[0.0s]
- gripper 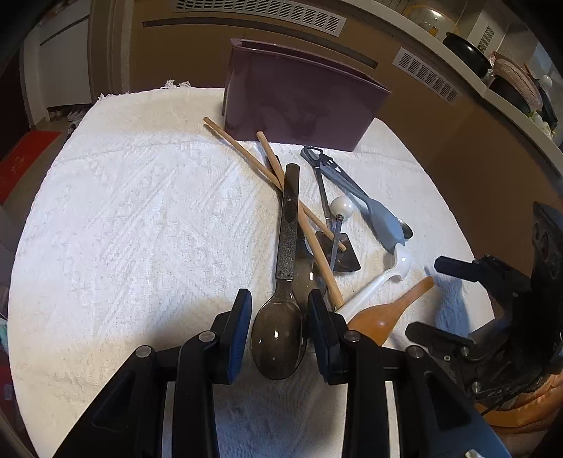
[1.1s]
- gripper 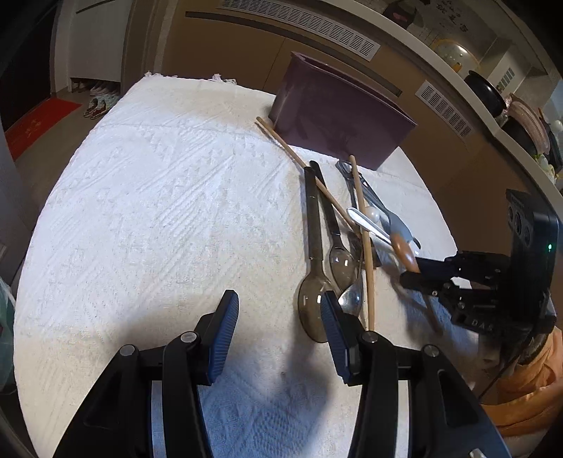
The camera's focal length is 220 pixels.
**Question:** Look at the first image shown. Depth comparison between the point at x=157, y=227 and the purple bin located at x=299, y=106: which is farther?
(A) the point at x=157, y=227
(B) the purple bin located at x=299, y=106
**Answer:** (B) the purple bin located at x=299, y=106

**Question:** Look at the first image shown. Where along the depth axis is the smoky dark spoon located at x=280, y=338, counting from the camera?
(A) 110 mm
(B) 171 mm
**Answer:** (A) 110 mm

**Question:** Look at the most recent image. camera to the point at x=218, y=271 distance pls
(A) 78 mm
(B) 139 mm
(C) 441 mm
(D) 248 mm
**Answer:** (B) 139 mm

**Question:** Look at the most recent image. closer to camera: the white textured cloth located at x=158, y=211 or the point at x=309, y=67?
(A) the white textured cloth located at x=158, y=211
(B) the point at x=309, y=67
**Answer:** (A) the white textured cloth located at x=158, y=211

